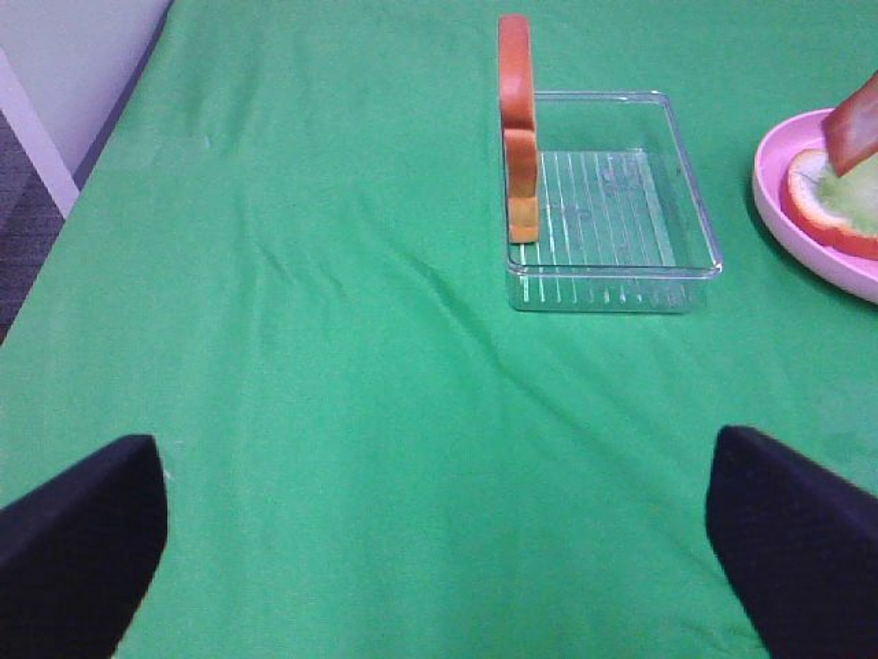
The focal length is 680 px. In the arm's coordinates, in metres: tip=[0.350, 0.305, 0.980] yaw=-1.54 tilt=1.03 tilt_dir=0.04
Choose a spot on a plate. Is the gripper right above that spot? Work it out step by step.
Plate: at (852, 273)
Spot straight below the gripper: below the picture
Gap right in the picture ≈ 0.271 m
Gap up in the picture ≈ 0.238 m
Picture right, in the arm's axes = (cos(yaw), sin(yaw)) = (cos(-1.54), sin(-1.54)) = (0.031, -1.000)
Picture up, in the arm's axes = (-sin(yaw), cos(yaw)) = (1.000, 0.031)
Move = gap right · picture right + gap up · picture up = 0.271 · (0.031, -1.000) + 0.238 · (1.000, 0.031) = (0.246, -0.264) m
Goal = tip + move = (0.350, 0.305) + (0.246, -0.264) = (0.596, 0.041) m
Distance to move = √(0.246² + (-0.264)²) = 0.361 m
Lined up (within 0.02 m)? 0.361 ≥ 0.02, so no
